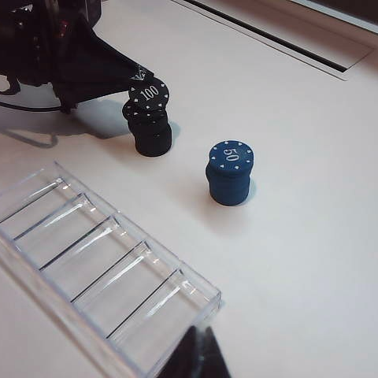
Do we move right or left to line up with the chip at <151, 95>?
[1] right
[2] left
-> 2
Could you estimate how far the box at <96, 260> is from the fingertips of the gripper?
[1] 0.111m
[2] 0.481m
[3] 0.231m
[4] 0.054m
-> 3
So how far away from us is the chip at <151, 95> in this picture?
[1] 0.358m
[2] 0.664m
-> 1
